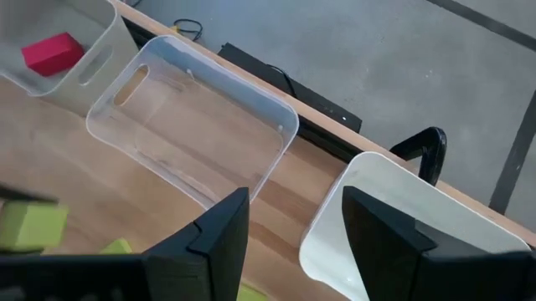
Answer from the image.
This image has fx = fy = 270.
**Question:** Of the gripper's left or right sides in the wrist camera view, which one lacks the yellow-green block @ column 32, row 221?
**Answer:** right

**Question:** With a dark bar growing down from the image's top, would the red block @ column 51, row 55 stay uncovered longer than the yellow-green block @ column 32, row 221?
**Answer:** no

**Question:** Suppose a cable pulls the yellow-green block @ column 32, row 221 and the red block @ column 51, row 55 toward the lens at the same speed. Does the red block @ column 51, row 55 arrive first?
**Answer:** no

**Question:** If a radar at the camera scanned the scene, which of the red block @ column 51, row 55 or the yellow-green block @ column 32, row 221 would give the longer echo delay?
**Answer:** the red block

